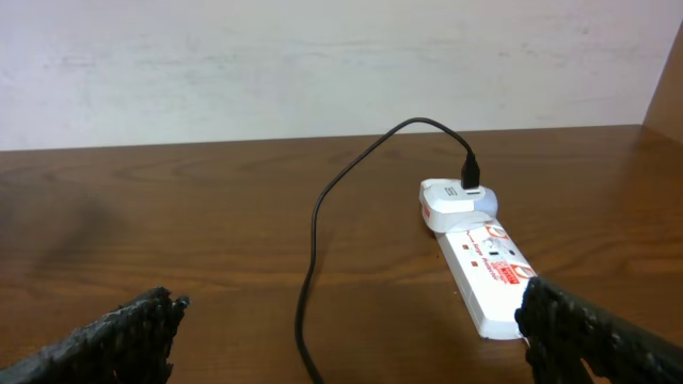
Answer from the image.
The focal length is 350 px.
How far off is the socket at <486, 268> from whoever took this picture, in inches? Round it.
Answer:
The estimated depth of the socket at <486, 268> from the camera is 12 in.
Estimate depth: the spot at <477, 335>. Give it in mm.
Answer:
The z-distance from the camera to the spot at <477, 335> is 272 mm.
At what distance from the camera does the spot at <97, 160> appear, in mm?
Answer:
The spot at <97, 160> lies at roughly 576 mm from the camera.
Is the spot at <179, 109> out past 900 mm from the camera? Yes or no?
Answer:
No.
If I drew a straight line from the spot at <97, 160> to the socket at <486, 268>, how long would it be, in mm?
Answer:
Between the spot at <97, 160> and the socket at <486, 268>, the distance is 611 mm.
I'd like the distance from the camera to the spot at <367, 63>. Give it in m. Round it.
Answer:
The range from the camera to the spot at <367, 63> is 0.56 m.
